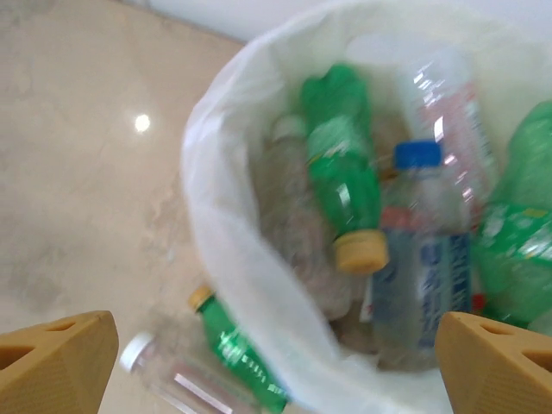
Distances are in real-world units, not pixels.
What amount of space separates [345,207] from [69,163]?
1.475ft

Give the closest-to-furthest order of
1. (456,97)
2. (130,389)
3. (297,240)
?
1. (297,240)
2. (456,97)
3. (130,389)

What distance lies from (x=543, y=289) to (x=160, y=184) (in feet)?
1.46

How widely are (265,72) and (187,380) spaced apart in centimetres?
34.4

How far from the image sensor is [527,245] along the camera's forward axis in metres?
0.20

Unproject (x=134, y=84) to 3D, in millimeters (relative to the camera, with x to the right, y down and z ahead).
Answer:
(-232, -199, 560)

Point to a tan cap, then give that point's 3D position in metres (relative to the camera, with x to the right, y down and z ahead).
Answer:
(361, 252), at (0.052, 0.028, 0.200)

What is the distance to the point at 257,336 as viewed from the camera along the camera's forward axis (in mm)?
147

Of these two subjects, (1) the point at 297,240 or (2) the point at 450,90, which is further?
(2) the point at 450,90

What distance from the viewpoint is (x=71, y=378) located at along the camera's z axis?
2.98 inches

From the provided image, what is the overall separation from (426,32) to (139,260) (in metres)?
0.41

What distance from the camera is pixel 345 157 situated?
0.715 feet

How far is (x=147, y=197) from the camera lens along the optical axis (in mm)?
484

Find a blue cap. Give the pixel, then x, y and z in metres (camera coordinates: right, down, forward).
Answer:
(418,155), at (0.101, -0.034, 0.235)

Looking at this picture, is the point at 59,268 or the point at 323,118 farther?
the point at 59,268

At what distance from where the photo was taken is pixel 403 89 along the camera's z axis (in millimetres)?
272

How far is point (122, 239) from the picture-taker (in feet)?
1.50

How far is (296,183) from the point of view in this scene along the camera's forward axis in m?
0.24

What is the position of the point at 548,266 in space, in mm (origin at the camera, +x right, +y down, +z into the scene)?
(162, 37, 199)
